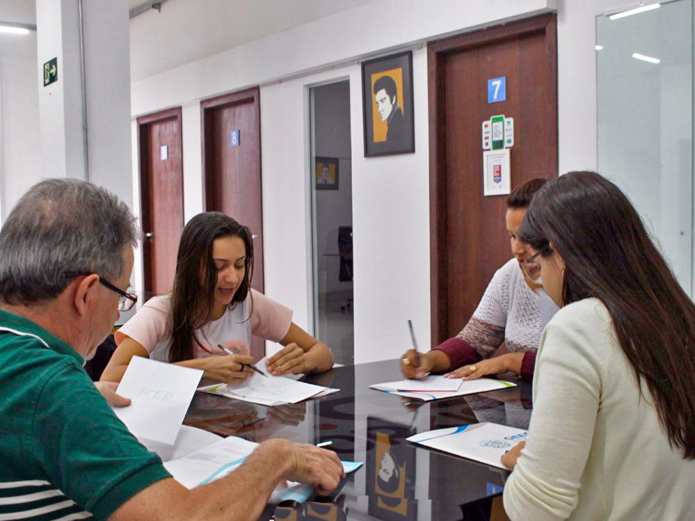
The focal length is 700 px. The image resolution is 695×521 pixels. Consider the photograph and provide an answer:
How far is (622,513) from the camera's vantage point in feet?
3.58

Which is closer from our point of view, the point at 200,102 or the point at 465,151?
the point at 465,151

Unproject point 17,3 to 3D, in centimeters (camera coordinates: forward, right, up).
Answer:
(693, -325, 253)

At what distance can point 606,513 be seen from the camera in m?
1.11

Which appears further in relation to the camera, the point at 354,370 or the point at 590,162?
the point at 590,162

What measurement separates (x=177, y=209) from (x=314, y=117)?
6.56 feet

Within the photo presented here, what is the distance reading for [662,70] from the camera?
9.87 feet

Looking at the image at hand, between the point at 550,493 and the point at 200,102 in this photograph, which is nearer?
the point at 550,493

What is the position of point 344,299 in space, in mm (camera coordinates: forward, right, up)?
(4855, -24, -269)

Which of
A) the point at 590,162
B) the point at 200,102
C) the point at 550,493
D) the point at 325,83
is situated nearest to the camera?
the point at 550,493

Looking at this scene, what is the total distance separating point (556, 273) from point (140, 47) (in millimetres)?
6393

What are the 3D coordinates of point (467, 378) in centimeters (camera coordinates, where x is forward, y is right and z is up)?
(212, 36, -36)

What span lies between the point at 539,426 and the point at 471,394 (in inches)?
33.1

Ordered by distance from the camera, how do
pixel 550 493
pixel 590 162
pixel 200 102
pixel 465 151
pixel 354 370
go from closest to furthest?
pixel 550 493, pixel 354 370, pixel 590 162, pixel 465 151, pixel 200 102

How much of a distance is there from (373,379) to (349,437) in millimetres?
645

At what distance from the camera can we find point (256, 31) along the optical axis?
5.36 meters

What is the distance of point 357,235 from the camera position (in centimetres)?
459

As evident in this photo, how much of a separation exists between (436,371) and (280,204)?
10.4ft

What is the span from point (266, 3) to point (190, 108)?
1268mm

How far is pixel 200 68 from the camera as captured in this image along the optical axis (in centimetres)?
582

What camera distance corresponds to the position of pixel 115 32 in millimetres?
4584

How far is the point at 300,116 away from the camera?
4988mm

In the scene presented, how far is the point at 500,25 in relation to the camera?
143 inches
